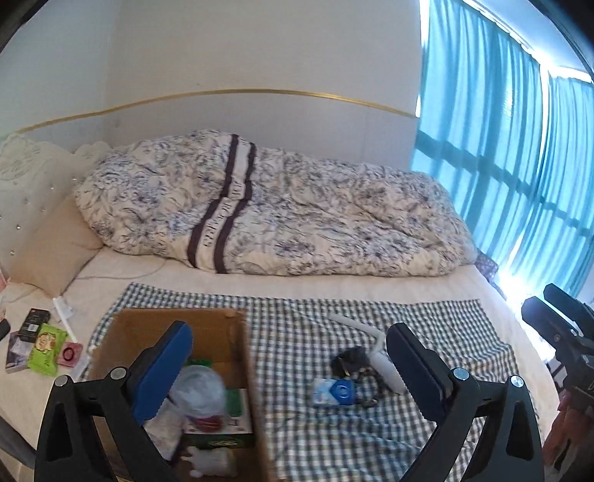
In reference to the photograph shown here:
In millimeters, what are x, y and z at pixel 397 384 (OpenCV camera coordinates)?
(191, 262, 351)

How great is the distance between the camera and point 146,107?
3.596 ft

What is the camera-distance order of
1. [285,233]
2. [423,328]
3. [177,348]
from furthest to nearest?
1. [285,233]
2. [423,328]
3. [177,348]

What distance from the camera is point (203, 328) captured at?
343 mm

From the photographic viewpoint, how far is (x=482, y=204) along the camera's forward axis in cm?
149.5

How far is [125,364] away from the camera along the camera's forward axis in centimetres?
27.4

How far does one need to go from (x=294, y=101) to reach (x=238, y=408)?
1.358 m

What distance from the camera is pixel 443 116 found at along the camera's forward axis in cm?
121.6

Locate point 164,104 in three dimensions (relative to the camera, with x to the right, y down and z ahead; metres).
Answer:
(-0.793, -0.855, 1.105)

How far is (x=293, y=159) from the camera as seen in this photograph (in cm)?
106.8

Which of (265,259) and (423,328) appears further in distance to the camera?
(265,259)

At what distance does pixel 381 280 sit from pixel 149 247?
2.429 feet

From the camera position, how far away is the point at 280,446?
0.265 meters

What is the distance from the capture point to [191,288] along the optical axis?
587 millimetres

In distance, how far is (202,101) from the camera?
1.126 m

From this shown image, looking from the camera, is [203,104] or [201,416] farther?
[203,104]

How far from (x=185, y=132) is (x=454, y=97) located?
177.4 centimetres

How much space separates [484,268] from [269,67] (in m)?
2.283

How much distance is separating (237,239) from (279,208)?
26.3 cm

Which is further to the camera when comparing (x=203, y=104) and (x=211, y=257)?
(x=203, y=104)

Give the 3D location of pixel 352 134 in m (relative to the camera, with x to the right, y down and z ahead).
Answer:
(0.322, -0.621, 1.250)

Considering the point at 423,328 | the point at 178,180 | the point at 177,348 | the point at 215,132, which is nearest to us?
the point at 177,348

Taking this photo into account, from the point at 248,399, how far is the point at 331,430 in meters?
0.155
